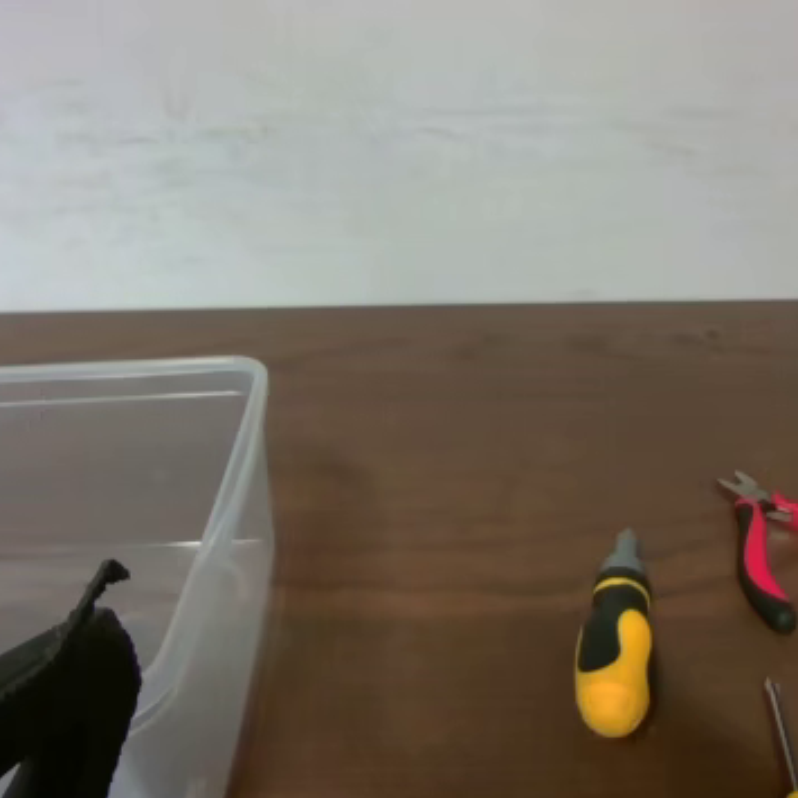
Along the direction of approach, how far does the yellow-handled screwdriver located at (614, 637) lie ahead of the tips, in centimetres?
Approximately 14.0 centimetres.
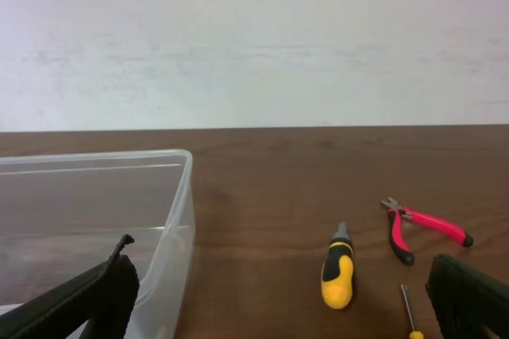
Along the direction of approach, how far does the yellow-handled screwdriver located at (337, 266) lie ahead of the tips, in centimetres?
Approximately 14.0 centimetres.
